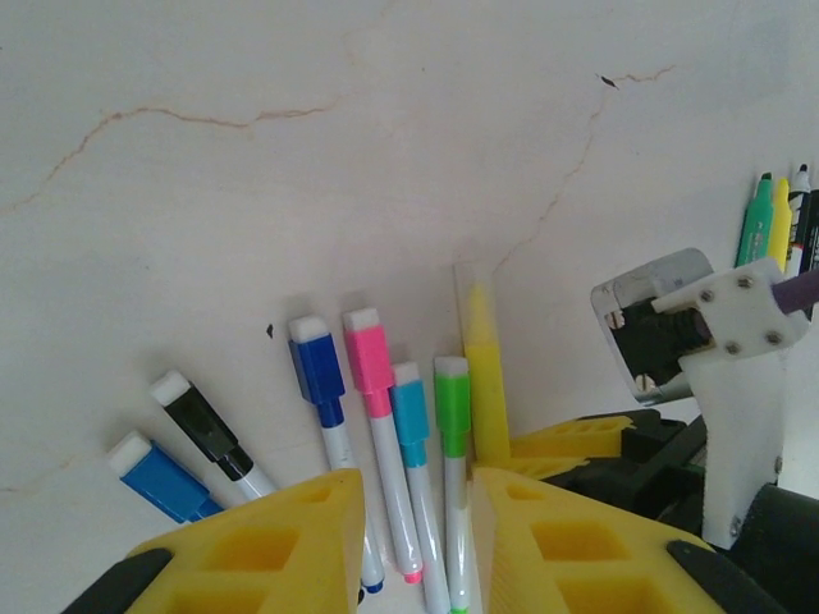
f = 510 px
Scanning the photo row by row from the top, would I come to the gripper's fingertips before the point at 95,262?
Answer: No.
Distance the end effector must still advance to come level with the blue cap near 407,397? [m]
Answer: Something like 0.092 meters.
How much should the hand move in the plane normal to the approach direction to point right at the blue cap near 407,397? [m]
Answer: It's 0.003 meters left and 0.045 meters down.
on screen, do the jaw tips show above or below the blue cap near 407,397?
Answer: The jaw tips appear below the blue cap near 407,397 in the 2D image.
